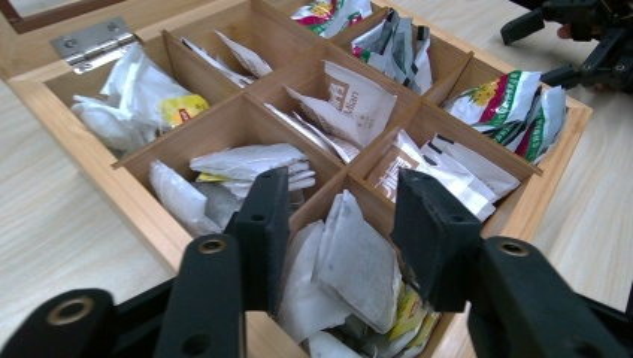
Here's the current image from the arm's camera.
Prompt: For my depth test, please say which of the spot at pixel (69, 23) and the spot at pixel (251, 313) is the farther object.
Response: The more distant is the spot at pixel (69, 23).

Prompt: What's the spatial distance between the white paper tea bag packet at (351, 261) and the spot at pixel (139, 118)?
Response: Looks like 12.0 centimetres.

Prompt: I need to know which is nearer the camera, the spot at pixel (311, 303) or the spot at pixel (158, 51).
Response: It looks like the spot at pixel (311, 303) is nearer.

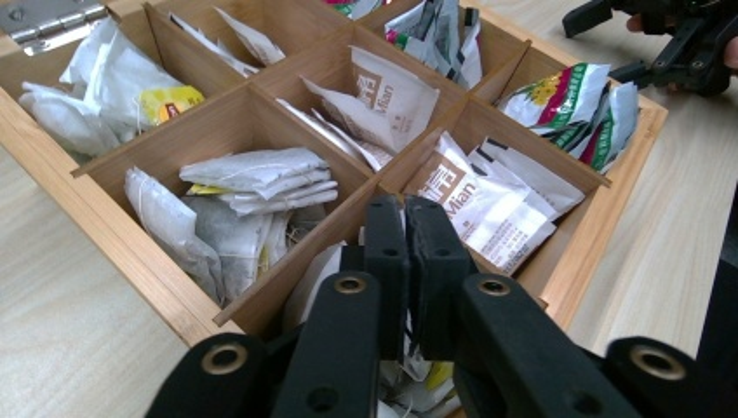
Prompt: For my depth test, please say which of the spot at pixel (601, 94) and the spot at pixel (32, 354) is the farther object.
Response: The more distant is the spot at pixel (601, 94).

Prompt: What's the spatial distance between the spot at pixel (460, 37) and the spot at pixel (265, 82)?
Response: Looks like 11.8 centimetres.

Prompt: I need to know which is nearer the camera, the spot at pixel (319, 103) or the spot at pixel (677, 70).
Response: It looks like the spot at pixel (319, 103) is nearer.

